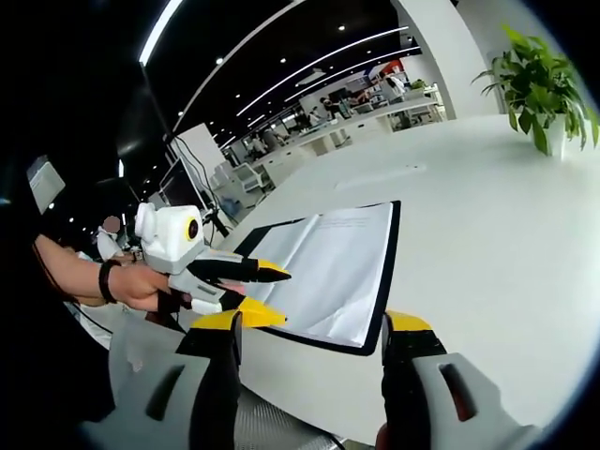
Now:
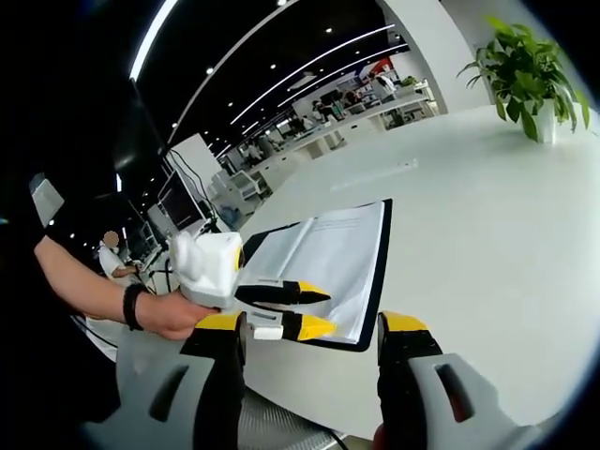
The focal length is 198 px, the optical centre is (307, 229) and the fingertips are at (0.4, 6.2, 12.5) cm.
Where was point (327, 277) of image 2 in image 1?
[333, 276]
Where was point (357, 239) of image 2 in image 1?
[365, 238]
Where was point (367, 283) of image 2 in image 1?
[374, 285]
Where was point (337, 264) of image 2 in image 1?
[344, 263]
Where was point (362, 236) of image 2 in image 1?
[369, 236]
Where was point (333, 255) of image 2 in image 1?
[339, 253]
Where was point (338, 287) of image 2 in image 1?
[344, 287]
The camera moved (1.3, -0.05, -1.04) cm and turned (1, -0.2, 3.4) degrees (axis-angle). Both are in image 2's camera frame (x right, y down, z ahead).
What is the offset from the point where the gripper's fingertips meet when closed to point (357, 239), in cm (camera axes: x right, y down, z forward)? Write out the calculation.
In image 1: (365, 238)
Lens distortion: small
Corrected for the turn = (365, 238) rotated by (-1, 0.2, -3.4) degrees = (366, 238)
Disparity in x = 366 - 357 = 9 px, too small to triangulate
Depth by eye ~ 34.5 cm
Right of the camera ~ 8.9 cm
Down from the camera ~ 1.8 cm
Offset = (right, down, depth) - fingertips = (8.9, 1.8, 34.5) - (0.4, 6.2, 12.5) = (8.5, -4.4, 22.0) cm
Between the fingers? no
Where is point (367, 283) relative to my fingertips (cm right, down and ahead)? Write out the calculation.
In image 1: (374, 285)
Lens distortion: too large to triangulate
Depth by eye ~ 25.2 cm
Right of the camera ~ 8.0 cm
Down from the camera ~ 7.3 cm
Offset = (right, down, depth) - fingertips = (8.0, 7.3, 25.2) - (0.4, 6.2, 12.5) = (7.6, 1.1, 12.7) cm
Between the fingers? no
